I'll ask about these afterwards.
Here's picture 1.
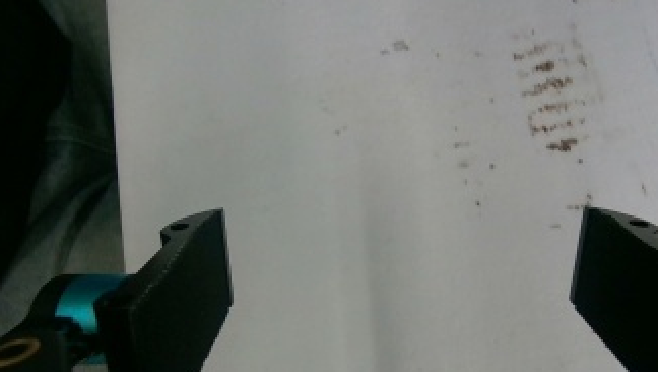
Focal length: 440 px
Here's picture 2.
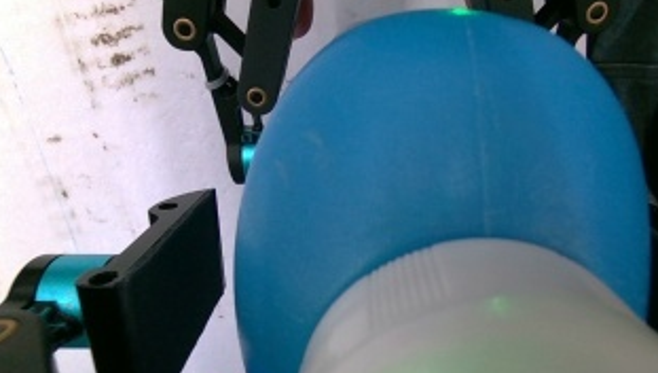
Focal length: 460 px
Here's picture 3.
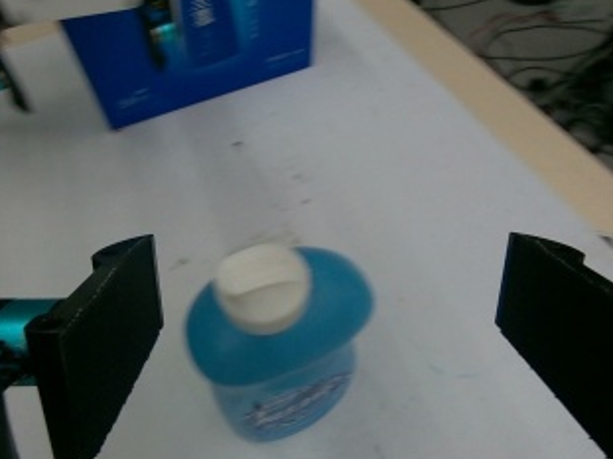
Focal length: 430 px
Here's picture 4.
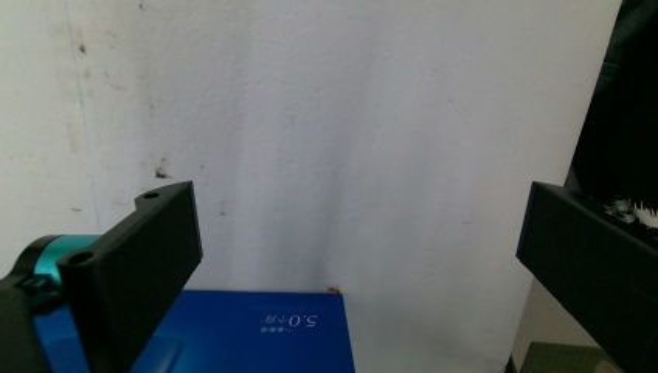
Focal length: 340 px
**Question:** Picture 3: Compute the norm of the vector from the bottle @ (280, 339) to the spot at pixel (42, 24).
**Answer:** 0.639 m.

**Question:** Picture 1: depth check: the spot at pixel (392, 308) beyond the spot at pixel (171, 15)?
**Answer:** No.

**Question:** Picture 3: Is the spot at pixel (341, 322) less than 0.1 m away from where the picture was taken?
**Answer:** No.

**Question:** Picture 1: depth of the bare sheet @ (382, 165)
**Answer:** 0.236 m.

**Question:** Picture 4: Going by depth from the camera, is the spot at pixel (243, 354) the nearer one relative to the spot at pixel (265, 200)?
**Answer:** Yes.

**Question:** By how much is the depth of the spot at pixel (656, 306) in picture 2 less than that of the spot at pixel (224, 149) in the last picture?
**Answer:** 0.121 m.

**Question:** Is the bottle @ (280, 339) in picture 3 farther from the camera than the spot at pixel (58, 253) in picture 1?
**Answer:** No.

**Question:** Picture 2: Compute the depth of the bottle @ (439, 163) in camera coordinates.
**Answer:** 0.067 m.

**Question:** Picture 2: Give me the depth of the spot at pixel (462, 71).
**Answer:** 0.069 m.

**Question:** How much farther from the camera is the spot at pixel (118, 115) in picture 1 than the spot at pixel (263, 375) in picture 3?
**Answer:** 0.094 m.

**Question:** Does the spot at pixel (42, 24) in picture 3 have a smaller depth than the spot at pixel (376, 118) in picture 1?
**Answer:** No.

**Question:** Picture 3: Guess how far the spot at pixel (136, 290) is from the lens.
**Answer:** 0.088 m.

